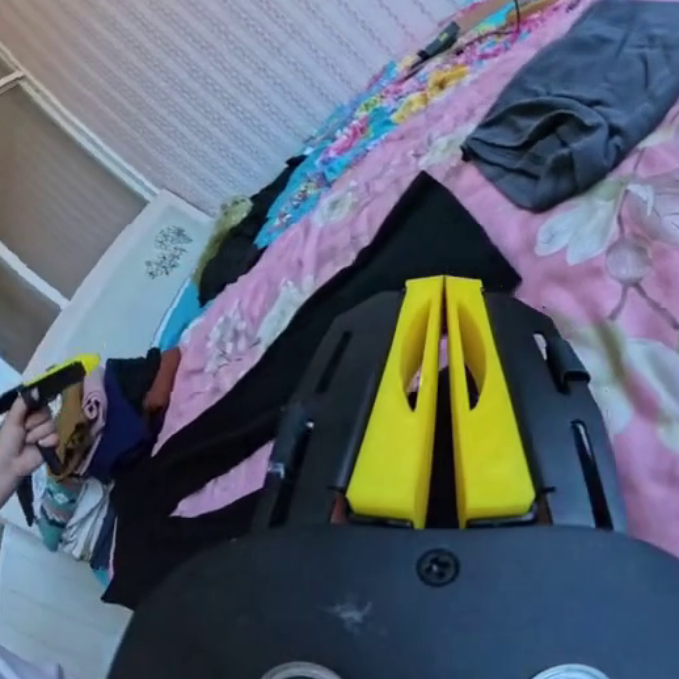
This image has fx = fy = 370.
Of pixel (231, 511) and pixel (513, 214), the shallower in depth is pixel (513, 214).
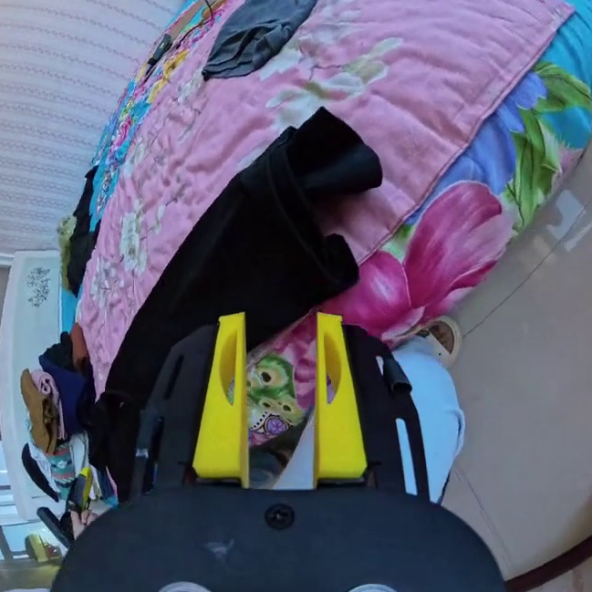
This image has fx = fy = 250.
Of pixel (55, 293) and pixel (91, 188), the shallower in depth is pixel (91, 188).
